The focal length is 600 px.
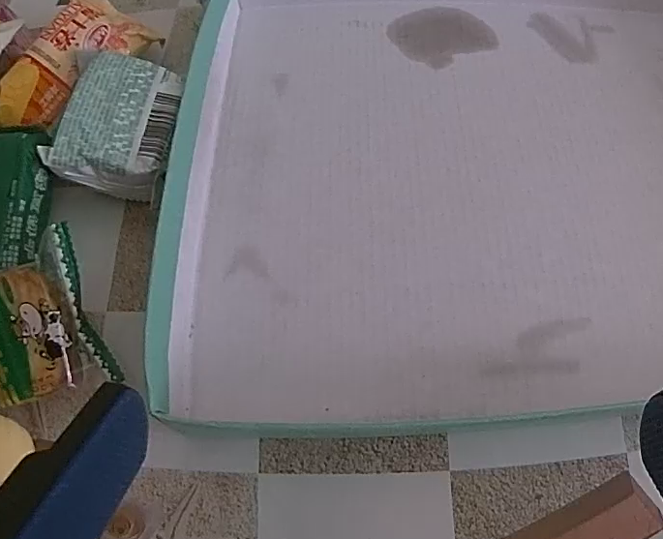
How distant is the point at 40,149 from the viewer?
22.8cm

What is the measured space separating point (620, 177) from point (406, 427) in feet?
0.48

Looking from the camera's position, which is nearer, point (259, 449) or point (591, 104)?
point (259, 449)

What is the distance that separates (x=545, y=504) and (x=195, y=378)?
13.3 cm

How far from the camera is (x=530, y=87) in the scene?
0.875ft

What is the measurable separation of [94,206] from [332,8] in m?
0.16

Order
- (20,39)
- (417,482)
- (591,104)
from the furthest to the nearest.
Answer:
1. (20,39)
2. (591,104)
3. (417,482)

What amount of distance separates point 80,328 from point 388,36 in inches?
7.98

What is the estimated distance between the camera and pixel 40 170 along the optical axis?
233 millimetres

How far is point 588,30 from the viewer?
28.3cm

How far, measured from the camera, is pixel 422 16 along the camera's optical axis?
0.29 metres

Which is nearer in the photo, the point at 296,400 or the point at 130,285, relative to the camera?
the point at 296,400

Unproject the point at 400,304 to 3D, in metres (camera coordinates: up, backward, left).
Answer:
(-0.013, -0.223, -0.026)

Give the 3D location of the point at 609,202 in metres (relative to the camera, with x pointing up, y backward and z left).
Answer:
(0.027, -0.236, -0.119)

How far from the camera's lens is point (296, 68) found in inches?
11.00

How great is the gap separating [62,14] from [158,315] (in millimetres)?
174

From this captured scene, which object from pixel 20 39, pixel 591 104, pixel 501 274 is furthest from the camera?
pixel 20 39

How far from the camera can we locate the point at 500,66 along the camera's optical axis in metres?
0.27

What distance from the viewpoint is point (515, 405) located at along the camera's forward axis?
203 millimetres

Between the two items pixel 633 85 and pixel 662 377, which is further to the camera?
pixel 633 85

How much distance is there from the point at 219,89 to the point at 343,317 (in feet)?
0.42

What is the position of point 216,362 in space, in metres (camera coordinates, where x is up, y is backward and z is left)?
(-0.035, -0.219, 0.043)

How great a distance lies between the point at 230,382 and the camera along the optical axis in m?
0.21
